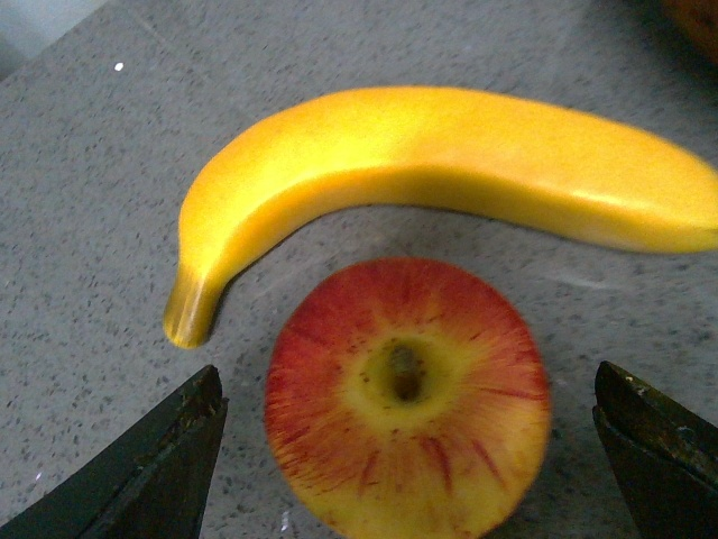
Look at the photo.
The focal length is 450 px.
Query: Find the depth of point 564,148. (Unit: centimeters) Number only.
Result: 13.9
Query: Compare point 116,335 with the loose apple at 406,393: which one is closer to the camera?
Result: loose apple at 406,393
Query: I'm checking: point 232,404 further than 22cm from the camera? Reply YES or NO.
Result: NO
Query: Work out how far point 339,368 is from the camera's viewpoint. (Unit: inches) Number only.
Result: 3.9
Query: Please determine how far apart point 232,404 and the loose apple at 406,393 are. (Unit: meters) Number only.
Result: 0.088
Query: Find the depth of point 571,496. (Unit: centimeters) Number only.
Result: 13.3
